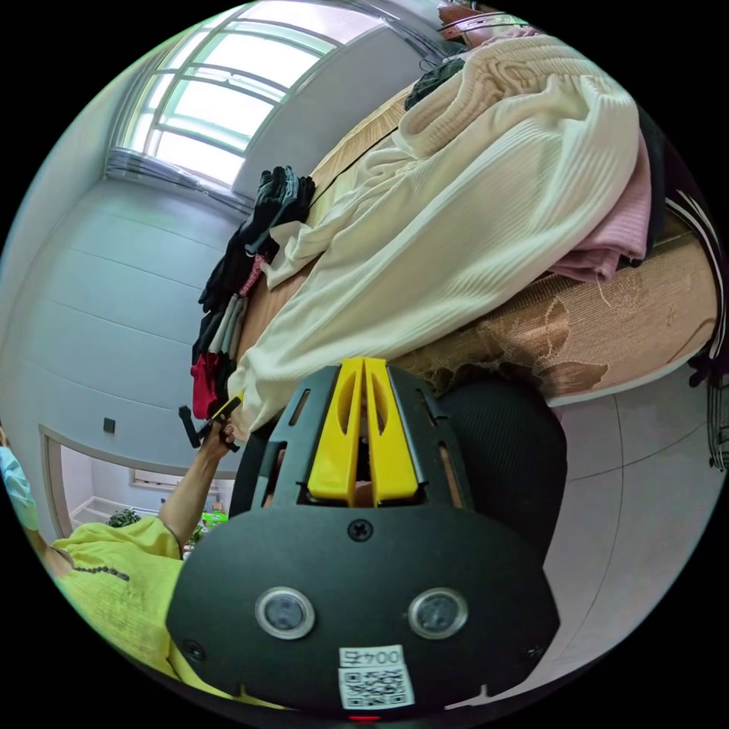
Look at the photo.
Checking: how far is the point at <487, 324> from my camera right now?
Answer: About 19.8 centimetres.
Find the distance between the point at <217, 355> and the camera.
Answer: About 98.1 centimetres.
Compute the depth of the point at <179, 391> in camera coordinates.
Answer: About 152.3 centimetres.
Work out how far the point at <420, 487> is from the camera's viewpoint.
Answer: About 6.3 centimetres.
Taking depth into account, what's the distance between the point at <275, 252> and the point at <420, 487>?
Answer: About 126.1 centimetres.
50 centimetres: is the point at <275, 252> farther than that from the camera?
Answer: Yes.
